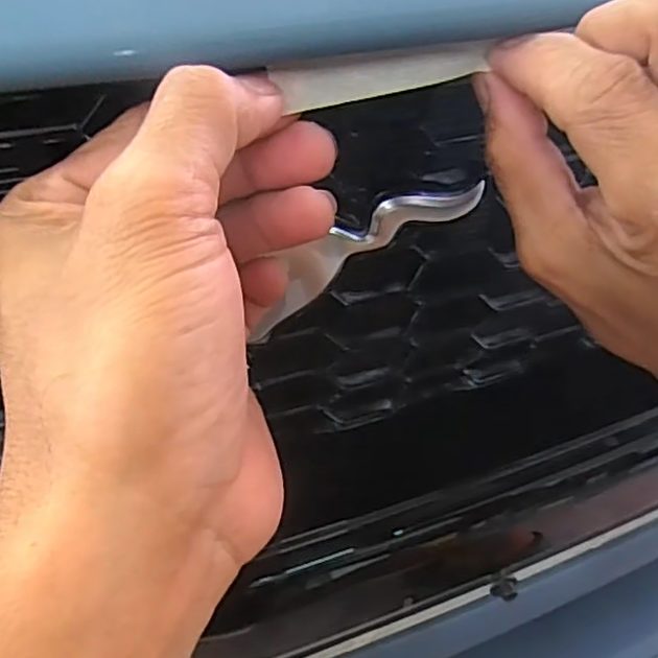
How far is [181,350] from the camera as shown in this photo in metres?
0.132

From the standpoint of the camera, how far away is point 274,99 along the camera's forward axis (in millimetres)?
170

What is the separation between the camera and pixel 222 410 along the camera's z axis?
14.2 centimetres

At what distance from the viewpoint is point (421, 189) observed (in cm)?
26.1

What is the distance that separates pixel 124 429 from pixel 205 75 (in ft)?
0.262

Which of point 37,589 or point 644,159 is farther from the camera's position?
point 644,159

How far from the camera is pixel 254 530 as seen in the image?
0.162 metres

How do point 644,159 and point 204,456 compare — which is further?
point 644,159

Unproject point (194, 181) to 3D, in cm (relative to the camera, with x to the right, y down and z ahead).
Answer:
(-2.8, -3.1, 14.3)

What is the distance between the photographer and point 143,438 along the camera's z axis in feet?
0.420

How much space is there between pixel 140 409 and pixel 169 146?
0.055 metres

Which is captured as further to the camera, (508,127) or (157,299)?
(508,127)

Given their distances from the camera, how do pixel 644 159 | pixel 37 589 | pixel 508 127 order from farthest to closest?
1. pixel 508 127
2. pixel 644 159
3. pixel 37 589

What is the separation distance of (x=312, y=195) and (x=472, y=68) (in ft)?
0.205

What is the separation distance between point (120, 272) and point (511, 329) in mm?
258

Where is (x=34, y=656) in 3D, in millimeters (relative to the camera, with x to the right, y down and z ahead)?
(-54, 60, 125)

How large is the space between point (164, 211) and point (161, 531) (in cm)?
6.3

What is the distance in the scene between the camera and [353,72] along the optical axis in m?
0.192

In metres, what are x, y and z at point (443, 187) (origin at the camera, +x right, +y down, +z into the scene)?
(0.044, -0.054, 0.263)

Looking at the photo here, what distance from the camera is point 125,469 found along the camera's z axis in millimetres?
128

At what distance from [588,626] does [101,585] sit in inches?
18.56

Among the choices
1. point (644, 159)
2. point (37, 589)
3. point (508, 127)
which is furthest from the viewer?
point (508, 127)

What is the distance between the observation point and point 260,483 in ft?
0.533
